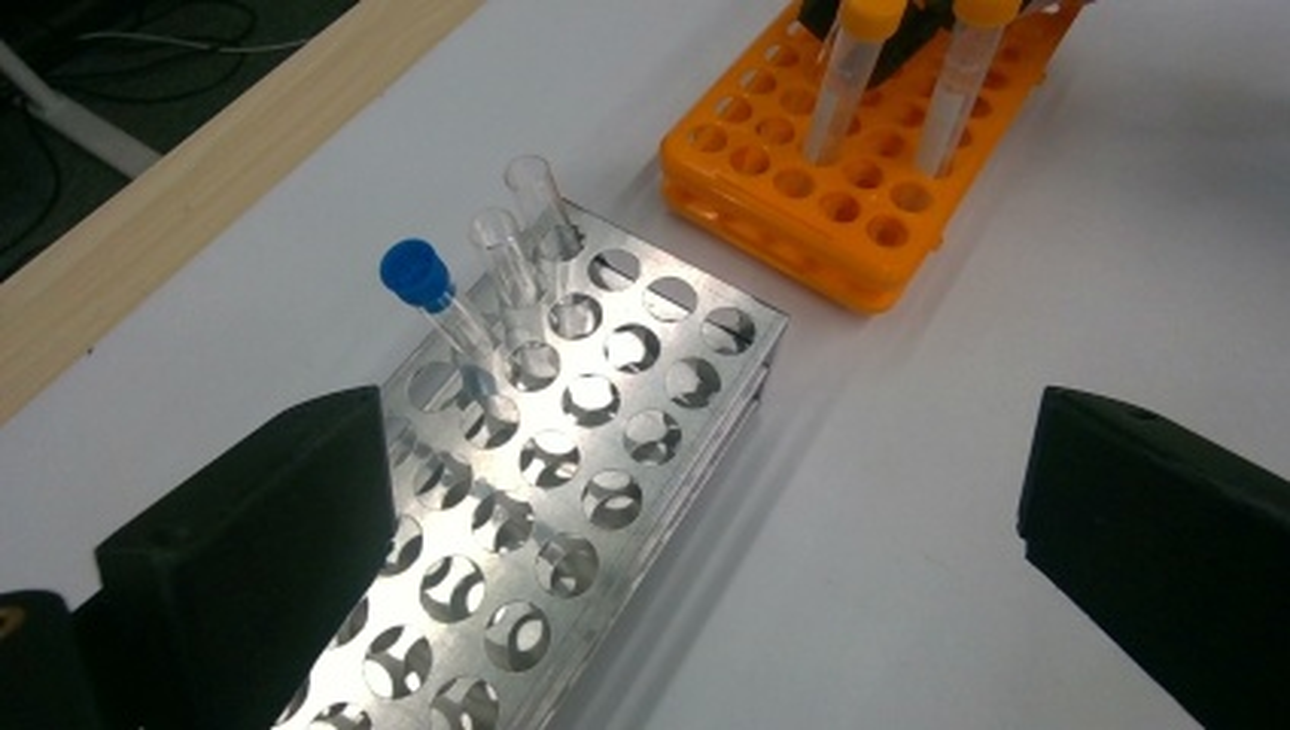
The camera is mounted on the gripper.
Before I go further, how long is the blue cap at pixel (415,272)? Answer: The physical length of the blue cap at pixel (415,272) comes to roughly 2.1cm.
